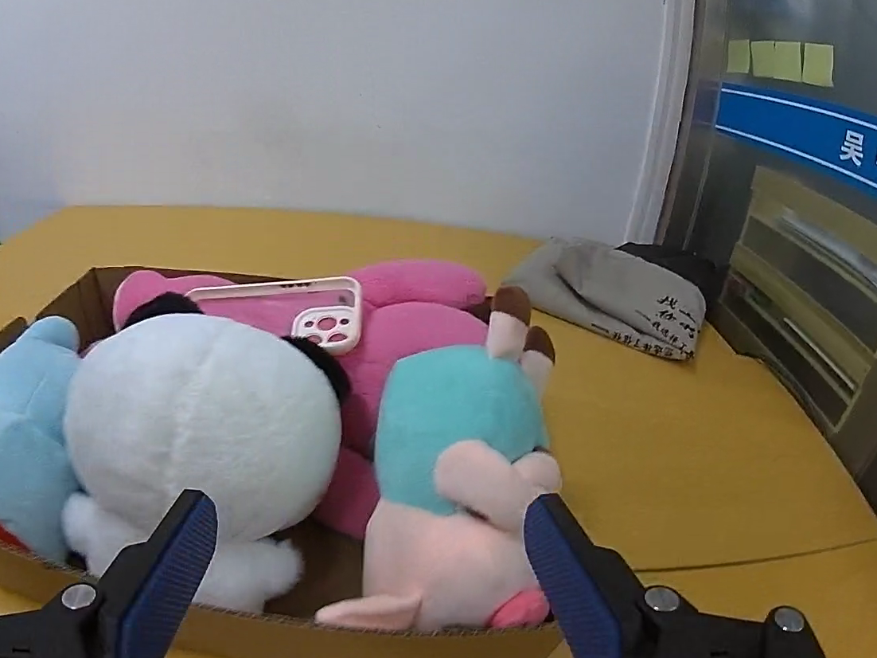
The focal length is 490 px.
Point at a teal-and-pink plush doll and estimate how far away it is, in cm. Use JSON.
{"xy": [461, 439], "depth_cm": 22.6}
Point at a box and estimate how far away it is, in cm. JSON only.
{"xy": [279, 636], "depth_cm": 21.1}
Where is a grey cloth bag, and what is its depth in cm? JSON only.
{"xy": [620, 295], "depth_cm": 64.6}
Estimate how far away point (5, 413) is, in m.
0.253
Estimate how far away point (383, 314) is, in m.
0.361
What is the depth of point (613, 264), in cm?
70.2
